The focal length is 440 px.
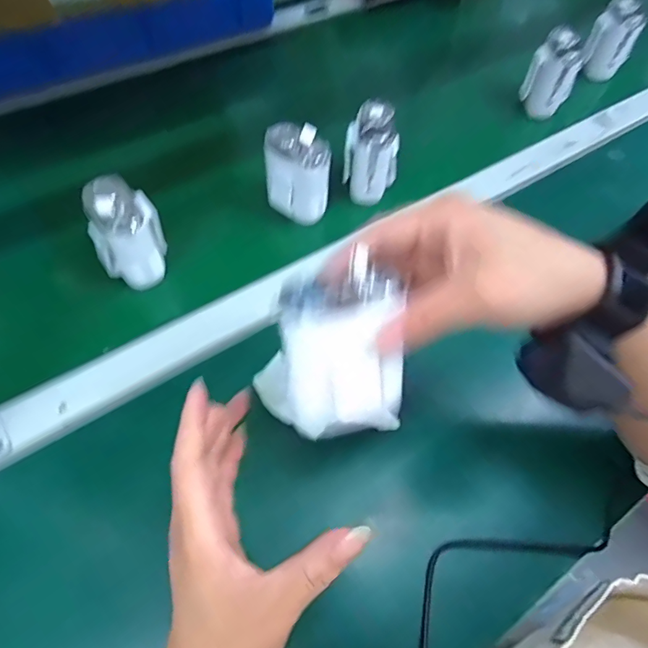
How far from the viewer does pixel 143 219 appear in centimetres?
38.7

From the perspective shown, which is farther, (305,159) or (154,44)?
(154,44)

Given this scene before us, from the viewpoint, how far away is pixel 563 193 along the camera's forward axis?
2.087 feet

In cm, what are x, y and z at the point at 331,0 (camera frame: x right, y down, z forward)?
(1.1, -52.5, 72.5)

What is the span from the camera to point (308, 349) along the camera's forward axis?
23.1 cm

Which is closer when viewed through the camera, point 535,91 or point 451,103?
point 535,91

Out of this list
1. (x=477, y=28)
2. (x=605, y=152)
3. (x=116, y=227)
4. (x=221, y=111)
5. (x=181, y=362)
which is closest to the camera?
(x=116, y=227)

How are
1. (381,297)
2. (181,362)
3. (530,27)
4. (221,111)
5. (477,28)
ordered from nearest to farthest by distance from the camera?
(381,297) → (181,362) → (221,111) → (477,28) → (530,27)

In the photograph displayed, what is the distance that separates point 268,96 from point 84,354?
56.5cm

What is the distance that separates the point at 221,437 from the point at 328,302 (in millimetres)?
117

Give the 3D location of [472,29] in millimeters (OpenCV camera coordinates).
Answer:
(306, -605, 923)

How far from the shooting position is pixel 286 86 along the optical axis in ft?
2.751

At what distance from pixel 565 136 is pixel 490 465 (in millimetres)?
437

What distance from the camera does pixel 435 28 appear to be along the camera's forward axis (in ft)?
2.813

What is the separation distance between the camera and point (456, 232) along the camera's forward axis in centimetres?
22.6

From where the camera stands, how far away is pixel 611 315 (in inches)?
9.15

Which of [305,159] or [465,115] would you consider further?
[465,115]

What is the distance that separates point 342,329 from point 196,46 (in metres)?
0.641

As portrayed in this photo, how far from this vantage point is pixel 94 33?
0.599 metres

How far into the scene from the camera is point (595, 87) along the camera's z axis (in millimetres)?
665

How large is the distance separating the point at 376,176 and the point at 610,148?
1.126 ft

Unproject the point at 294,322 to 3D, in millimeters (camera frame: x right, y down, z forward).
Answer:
(-15, -1, 228)

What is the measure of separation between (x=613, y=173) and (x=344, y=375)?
0.564m
